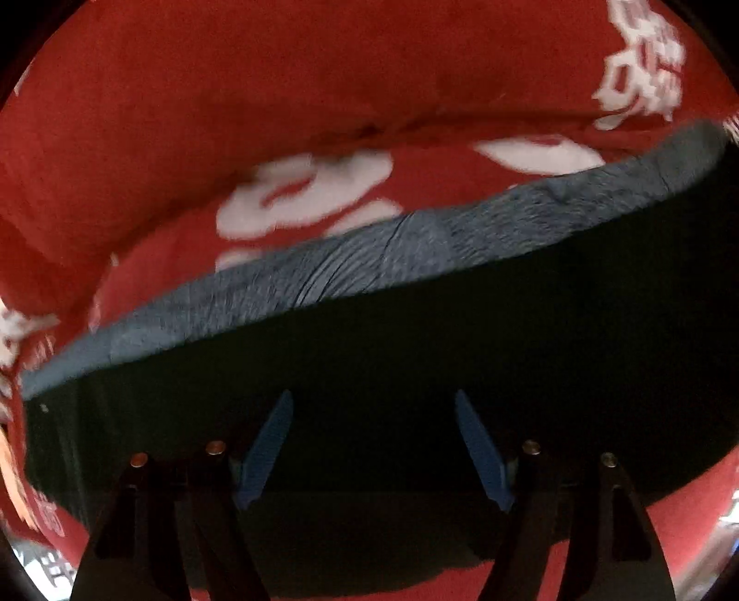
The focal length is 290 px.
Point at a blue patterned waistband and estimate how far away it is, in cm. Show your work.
Position in the image: (369, 264)
Edge pixels: (362, 227), (381, 289)
Apparent size = √((381 − 362)² + (289 − 227)²) = 65 px
Actual size ≈ 2.8 cm
Depth = focal length × actual size / apparent size = 290 × 2.8 / 65 = 12.5 cm
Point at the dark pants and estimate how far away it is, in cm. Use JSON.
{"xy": [415, 360], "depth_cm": 11.1}
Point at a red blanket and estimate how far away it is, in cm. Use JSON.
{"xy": [230, 93], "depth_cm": 9.3}
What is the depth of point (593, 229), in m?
0.110
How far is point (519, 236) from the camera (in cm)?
11.3
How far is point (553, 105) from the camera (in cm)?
12.5
